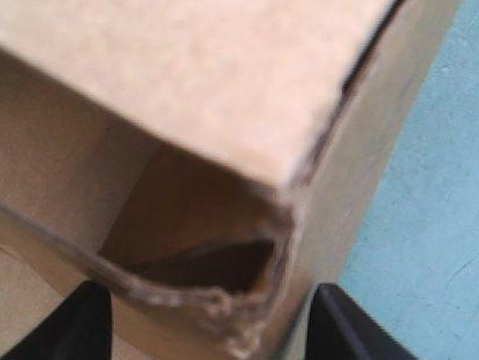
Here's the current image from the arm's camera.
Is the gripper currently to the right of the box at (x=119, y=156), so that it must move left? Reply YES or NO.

YES

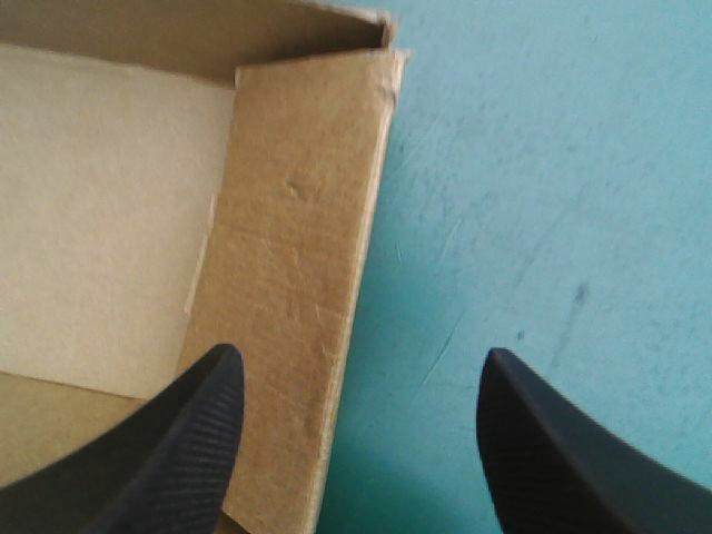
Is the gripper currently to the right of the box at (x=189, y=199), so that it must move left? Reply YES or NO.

YES

